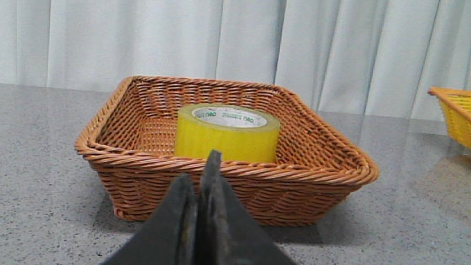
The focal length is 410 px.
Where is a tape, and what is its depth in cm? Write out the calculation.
Pixel: (227, 132)
Edge pixels: (177, 128), (278, 136)
Size in pixels = √((278 − 177)² + (136 − 128)²) = 101 px
Real size ≈ 10.5 cm
Distance = focal length × real size ÷ size in pixels = 410 × 10.5 ÷ 101 = 42.6 cm
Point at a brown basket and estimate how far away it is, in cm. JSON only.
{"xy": [145, 161], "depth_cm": 29.7}
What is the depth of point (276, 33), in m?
0.777
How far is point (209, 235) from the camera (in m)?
0.096
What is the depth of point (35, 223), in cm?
32.6
